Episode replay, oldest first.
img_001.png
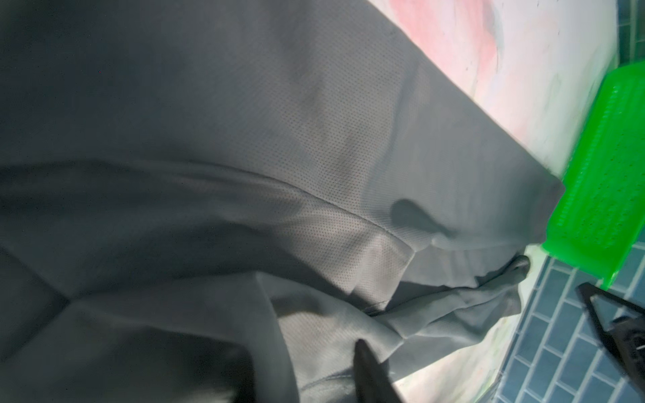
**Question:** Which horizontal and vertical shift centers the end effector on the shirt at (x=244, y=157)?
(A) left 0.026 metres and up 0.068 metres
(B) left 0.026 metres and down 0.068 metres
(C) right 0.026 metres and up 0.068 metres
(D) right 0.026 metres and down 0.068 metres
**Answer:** (A) left 0.026 metres and up 0.068 metres

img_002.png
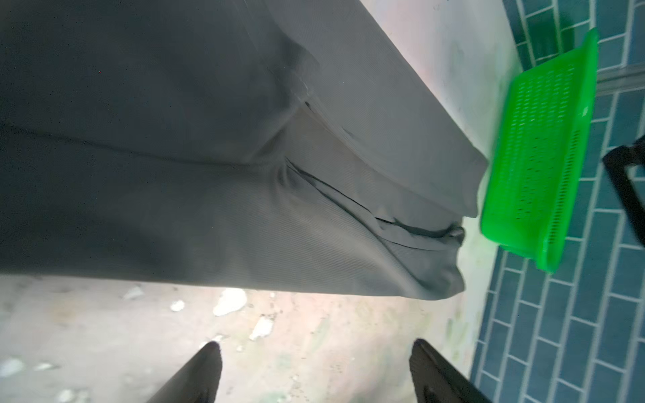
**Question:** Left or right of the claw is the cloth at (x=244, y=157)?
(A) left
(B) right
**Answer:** (A) left

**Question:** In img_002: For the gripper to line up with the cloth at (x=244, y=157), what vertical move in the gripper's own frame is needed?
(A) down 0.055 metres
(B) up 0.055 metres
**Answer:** (B) up 0.055 metres

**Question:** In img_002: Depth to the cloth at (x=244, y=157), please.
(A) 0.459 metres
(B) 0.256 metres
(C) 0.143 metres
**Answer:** (C) 0.143 metres

